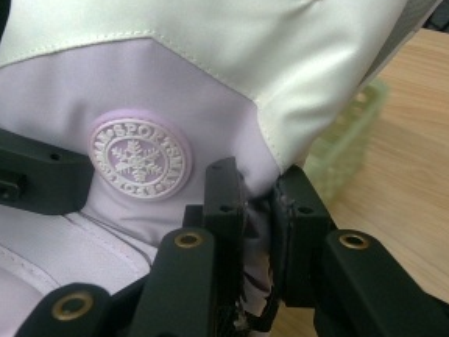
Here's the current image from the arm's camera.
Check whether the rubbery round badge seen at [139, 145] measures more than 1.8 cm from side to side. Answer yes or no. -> yes
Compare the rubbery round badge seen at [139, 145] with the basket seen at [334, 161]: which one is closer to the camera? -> the rubbery round badge
